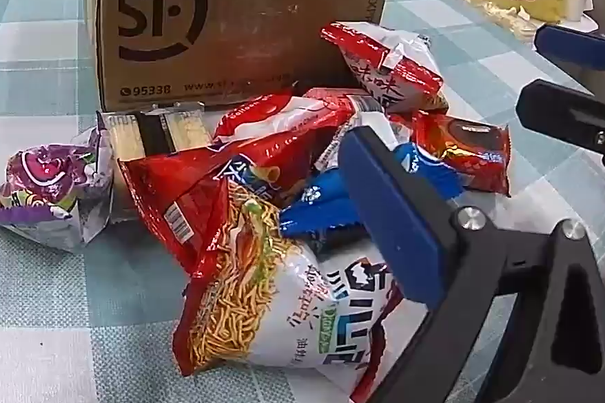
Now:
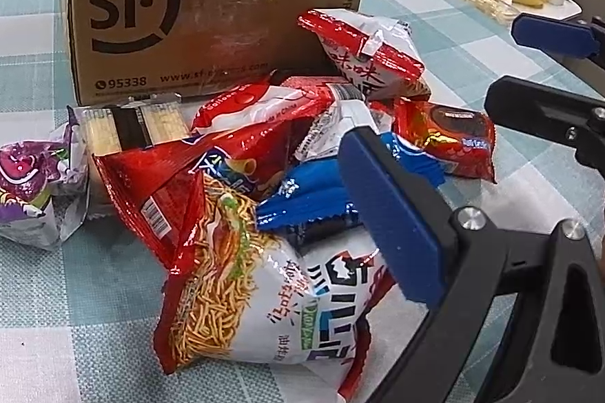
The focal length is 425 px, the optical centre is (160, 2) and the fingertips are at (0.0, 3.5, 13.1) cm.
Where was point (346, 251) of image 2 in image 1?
[365, 258]
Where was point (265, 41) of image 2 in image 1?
[288, 52]
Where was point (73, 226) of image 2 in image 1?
[95, 230]
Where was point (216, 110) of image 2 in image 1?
[239, 119]
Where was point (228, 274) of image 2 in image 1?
[250, 278]
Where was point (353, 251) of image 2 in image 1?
[372, 258]
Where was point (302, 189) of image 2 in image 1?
[325, 196]
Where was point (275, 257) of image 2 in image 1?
[296, 262]
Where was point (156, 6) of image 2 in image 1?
[183, 16]
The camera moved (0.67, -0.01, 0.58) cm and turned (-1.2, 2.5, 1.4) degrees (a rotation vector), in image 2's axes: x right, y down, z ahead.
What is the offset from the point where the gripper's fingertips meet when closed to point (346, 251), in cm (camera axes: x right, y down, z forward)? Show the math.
Match in image 1: (365, 258)
Lens distortion: too large to triangulate
Depth ≈ 15.5 cm
Right of the camera ≈ 8.5 cm
Down from the camera ≈ 11.3 cm
Offset = (right, down, depth) − fingertips = (8.5, 11.3, 15.5) − (0.0, 3.5, 13.1) = (8.5, 7.8, 2.4) cm
Between the fingers? no
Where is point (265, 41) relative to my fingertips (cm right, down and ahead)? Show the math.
Match in image 1: (288, 52)
Lens distortion: small
Without the rotation = (288, 52) rotated by (1.2, -2.5, -1.4) degrees = (269, 40)
Parallax in x = 269 − 265 = 4 px, too small to triangulate
Depth ≈ 37.5 cm
Right of the camera ≈ 9.5 cm
Down from the camera ≈ 3.5 cm
Offset = (right, down, depth) − fingertips = (9.5, 3.5, 37.5) − (0.0, 3.5, 13.1) = (9.5, 0.0, 24.4) cm
Between the fingers? no
